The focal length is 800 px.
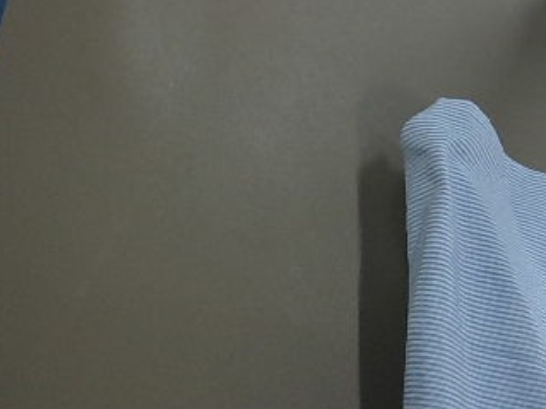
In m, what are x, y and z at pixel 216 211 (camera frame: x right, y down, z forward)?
(-0.027, 0.003, 0.374)

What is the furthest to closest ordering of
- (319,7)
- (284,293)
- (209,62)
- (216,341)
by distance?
(319,7)
(209,62)
(284,293)
(216,341)

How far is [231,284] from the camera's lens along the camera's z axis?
363 mm

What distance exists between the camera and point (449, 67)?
1.606ft

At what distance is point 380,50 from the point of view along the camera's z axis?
1.532 ft

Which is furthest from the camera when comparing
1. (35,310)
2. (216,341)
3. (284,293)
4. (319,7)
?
(319,7)

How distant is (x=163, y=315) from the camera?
34.2 centimetres

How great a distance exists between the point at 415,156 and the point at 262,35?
4.14 inches

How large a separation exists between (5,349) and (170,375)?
0.07m

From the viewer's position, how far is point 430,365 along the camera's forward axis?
0.37 m

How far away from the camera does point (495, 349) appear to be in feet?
1.29

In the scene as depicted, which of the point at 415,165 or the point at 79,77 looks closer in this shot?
the point at 79,77

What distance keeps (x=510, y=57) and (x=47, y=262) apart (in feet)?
1.10

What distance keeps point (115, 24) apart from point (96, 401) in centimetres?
18.0

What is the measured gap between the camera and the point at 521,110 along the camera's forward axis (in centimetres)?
50.4

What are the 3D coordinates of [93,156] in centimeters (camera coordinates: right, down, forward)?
(-8.0, -2.2, 35.5)

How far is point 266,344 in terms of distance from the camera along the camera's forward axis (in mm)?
360

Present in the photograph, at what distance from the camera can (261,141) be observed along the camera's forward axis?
40.2 centimetres

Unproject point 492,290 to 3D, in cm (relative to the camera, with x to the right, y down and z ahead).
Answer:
(10.8, 4.2, 39.8)

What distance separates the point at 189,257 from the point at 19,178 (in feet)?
0.27

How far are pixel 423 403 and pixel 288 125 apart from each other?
0.15m

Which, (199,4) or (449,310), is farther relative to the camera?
(199,4)
